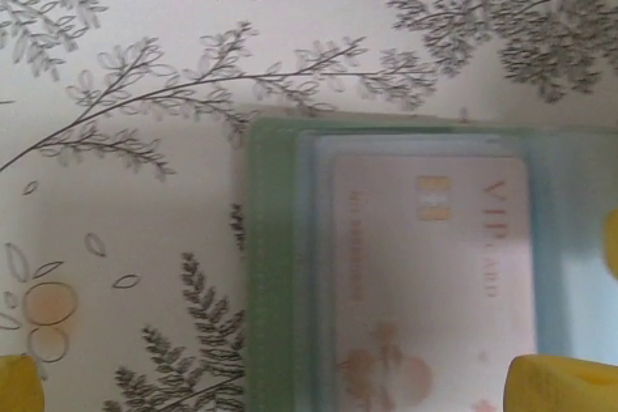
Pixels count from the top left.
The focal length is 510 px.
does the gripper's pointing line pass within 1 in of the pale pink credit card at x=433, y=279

No

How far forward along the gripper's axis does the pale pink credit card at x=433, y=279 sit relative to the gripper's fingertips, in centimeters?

The pale pink credit card at x=433, y=279: 3.8 cm.

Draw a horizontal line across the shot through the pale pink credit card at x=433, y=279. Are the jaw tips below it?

Yes.

